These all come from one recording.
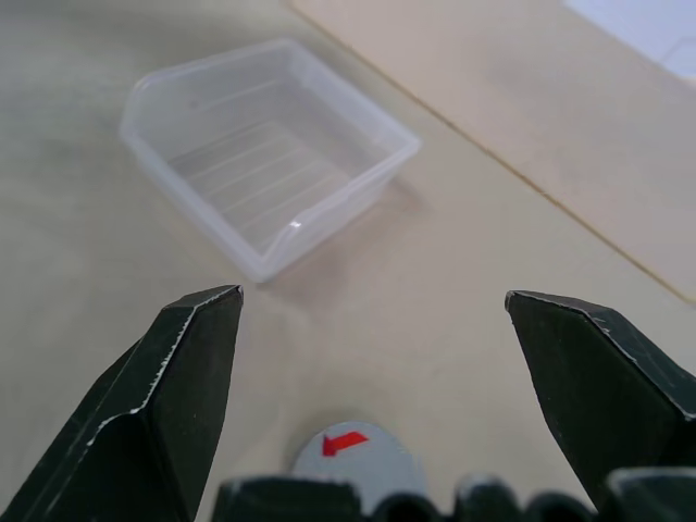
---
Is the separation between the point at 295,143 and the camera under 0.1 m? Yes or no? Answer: no
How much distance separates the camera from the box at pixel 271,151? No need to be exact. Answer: 0.25 m
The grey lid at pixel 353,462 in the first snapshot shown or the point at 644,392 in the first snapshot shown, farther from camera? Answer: the grey lid at pixel 353,462 in the first snapshot shown
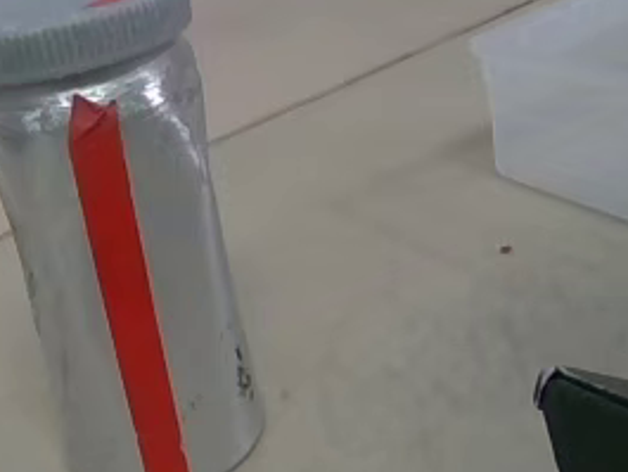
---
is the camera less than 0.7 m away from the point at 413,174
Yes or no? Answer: yes
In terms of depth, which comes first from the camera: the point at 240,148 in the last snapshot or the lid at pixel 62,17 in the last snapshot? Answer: the lid at pixel 62,17 in the last snapshot
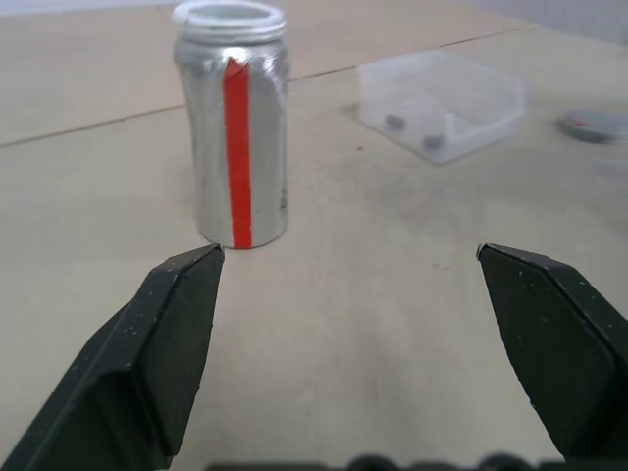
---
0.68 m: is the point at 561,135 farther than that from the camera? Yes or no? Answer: no
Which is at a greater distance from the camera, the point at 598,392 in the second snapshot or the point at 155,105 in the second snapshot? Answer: the point at 155,105 in the second snapshot
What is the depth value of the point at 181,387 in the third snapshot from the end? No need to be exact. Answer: 0.07 m
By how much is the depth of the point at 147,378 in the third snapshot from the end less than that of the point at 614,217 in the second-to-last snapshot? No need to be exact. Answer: 0.22 m
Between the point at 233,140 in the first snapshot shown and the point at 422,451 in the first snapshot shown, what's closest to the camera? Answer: the point at 422,451 in the first snapshot shown
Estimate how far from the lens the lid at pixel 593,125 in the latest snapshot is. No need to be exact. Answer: 0.34 m
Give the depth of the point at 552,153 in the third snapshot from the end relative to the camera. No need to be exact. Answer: 0.33 m
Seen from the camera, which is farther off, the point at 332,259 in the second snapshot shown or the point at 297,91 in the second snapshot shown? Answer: the point at 297,91 in the second snapshot shown
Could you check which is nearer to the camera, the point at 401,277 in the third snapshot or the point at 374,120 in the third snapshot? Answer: the point at 401,277 in the third snapshot
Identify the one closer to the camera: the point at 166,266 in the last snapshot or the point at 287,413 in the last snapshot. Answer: the point at 166,266 in the last snapshot
